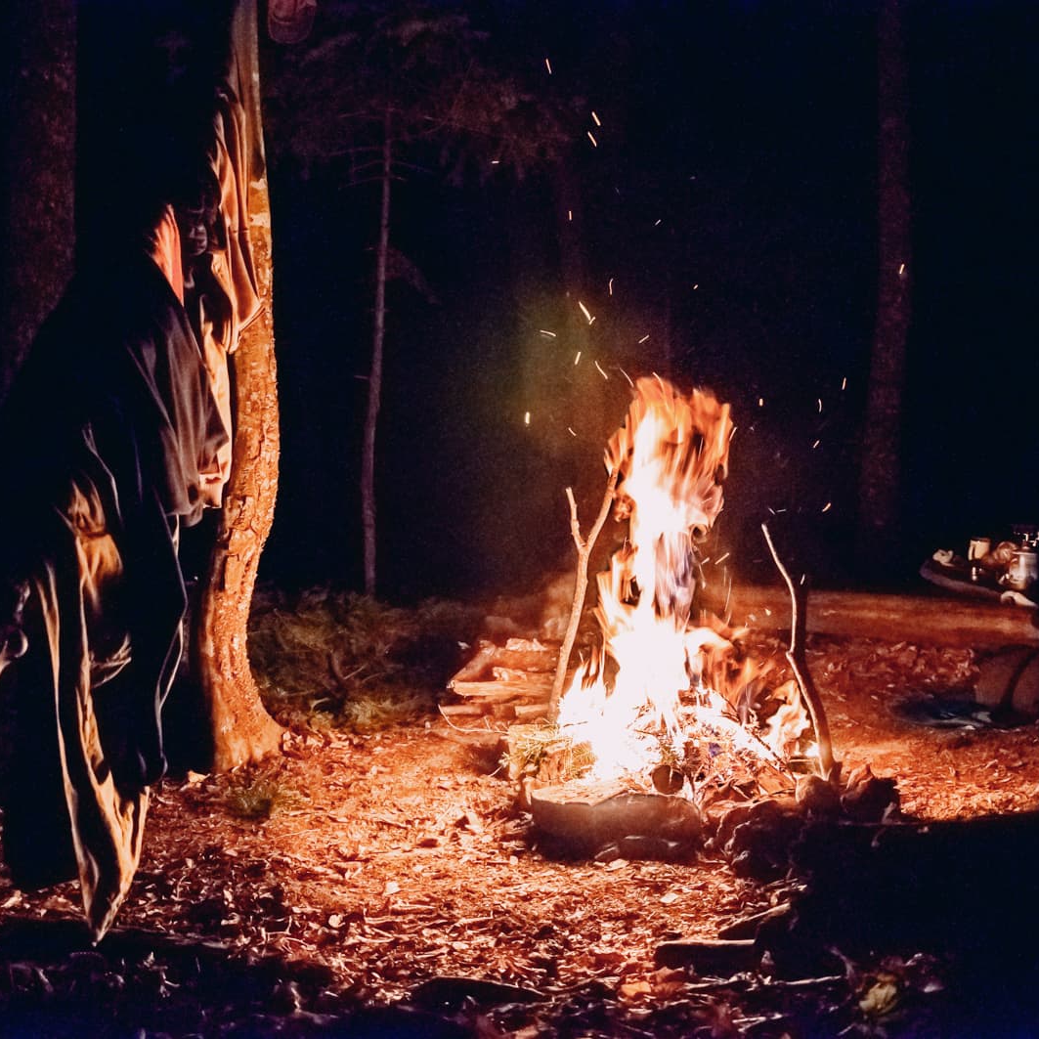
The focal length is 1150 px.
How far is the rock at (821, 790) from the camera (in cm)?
598.0
